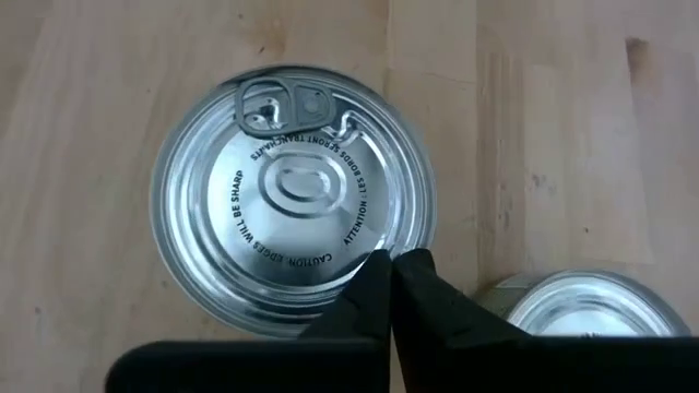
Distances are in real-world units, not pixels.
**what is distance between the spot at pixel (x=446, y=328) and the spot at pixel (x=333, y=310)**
2.1cm

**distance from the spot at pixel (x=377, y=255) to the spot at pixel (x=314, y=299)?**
2.8cm

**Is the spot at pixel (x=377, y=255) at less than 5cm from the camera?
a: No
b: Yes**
a

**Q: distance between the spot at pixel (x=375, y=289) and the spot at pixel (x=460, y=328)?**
2.2cm

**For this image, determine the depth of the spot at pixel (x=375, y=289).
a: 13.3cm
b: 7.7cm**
b

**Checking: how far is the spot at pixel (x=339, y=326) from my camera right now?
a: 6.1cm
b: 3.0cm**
a

